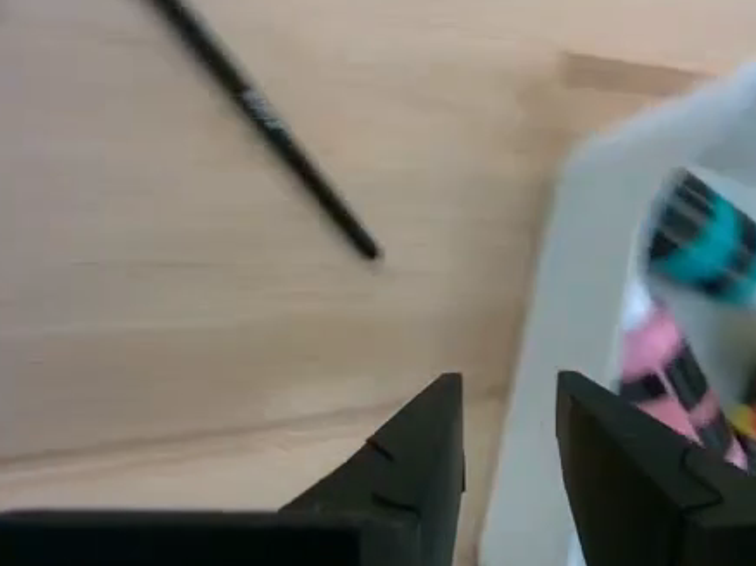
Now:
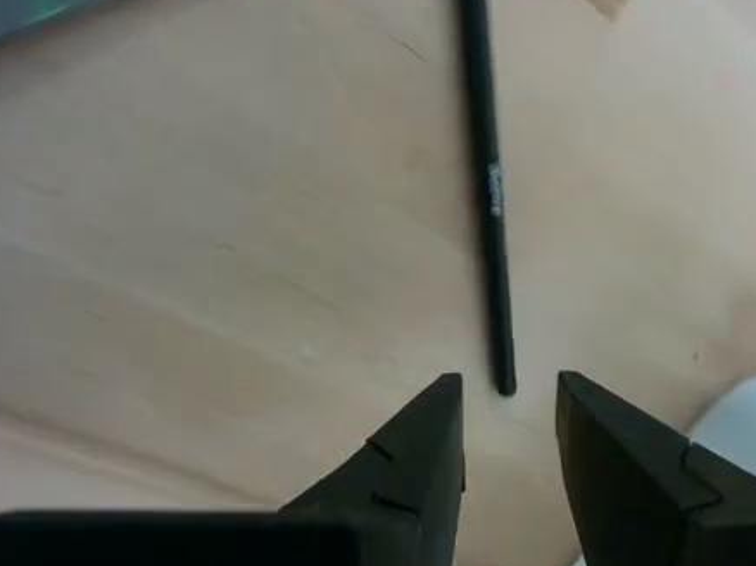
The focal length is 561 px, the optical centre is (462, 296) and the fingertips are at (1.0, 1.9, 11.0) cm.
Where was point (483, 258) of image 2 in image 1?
[277, 148]
